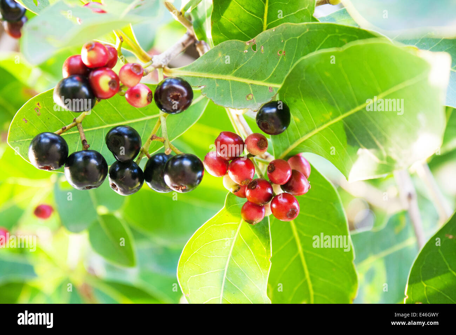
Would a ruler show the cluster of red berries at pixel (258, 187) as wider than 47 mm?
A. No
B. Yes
A.

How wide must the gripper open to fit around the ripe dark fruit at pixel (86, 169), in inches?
0.4 in

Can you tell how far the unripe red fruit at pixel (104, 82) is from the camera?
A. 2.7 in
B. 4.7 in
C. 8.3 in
B.

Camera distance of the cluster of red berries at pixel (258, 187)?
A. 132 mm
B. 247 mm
A.

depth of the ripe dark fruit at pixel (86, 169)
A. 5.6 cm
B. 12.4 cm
B.

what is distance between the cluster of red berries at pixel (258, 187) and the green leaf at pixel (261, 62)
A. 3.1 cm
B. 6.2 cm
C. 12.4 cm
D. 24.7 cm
A.

